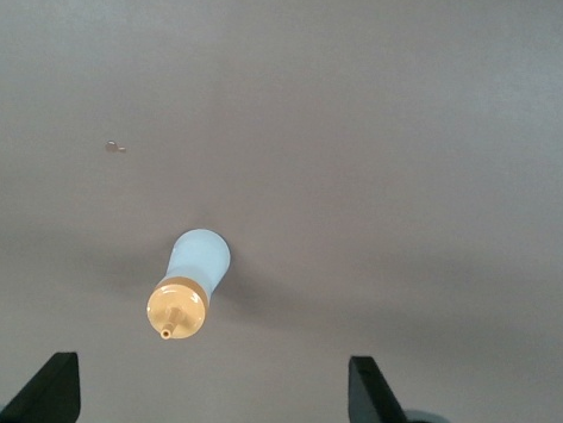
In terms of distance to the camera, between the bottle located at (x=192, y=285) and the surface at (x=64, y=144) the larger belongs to the surface at (x=64, y=144).
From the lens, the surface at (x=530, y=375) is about 596 mm away.
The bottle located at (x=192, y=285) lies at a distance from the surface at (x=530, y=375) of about 450 mm.
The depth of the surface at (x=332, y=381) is 600 mm.
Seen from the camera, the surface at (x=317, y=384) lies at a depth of 601 mm.
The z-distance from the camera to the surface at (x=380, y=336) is 586 mm.
